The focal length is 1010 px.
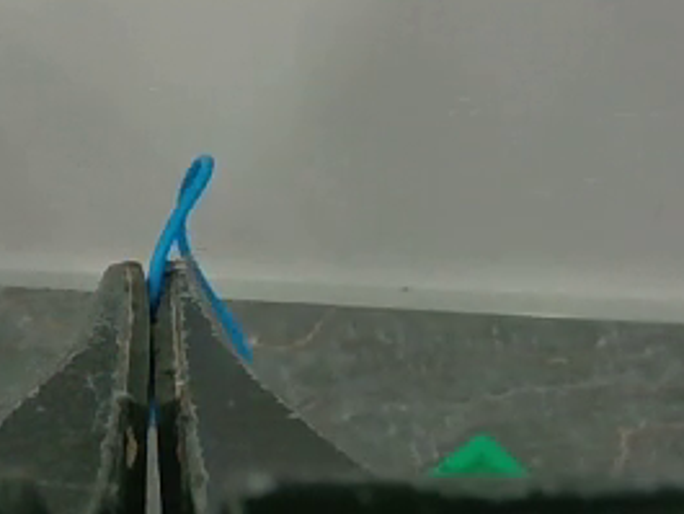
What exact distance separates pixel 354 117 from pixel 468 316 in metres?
0.192

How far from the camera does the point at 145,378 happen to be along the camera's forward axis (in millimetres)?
104

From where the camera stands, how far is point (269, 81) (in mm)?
742

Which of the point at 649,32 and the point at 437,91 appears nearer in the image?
the point at 649,32

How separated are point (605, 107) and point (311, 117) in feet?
0.675

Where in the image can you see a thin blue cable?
(189, 195)

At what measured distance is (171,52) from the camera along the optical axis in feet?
2.404

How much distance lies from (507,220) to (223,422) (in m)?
0.740

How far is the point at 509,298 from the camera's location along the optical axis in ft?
2.796

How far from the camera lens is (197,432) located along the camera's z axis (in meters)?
0.089

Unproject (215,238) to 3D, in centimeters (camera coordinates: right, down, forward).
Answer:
(-10.9, -1.6, 86.8)

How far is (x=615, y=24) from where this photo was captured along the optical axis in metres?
0.684

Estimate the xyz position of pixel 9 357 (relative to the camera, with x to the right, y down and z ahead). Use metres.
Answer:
(-0.282, 0.087, 0.837)

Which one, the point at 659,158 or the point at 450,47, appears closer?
the point at 450,47

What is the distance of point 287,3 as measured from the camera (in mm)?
693

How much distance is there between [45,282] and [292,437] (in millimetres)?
848

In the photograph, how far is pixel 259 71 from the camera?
0.737 meters
